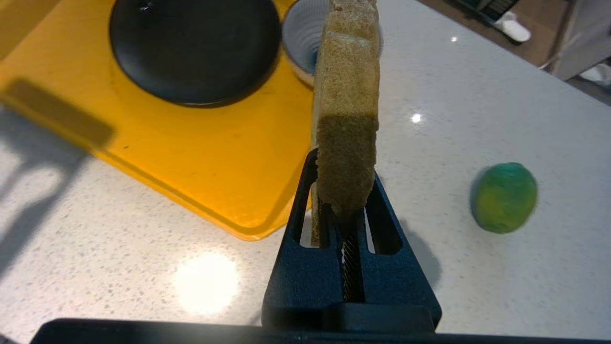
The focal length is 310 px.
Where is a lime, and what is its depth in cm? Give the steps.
Location: (503, 197)
Edge pixels: (504, 163), (504, 233)
Span in pixels = 233 - 163 = 70 px
Real span: about 7.9 cm
Depth = focal length * real span / span in pixels = 310 * 7.9 / 70 = 35.0 cm
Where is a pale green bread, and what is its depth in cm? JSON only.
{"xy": [346, 109], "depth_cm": 7.9}
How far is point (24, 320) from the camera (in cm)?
30.3
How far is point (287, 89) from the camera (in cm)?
39.1
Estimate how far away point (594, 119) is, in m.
0.434
